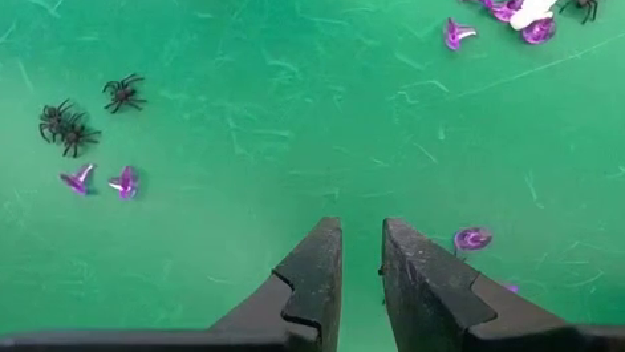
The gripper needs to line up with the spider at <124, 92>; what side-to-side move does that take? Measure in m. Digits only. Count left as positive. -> 0.161
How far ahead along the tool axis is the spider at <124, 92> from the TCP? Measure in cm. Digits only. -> 22.1
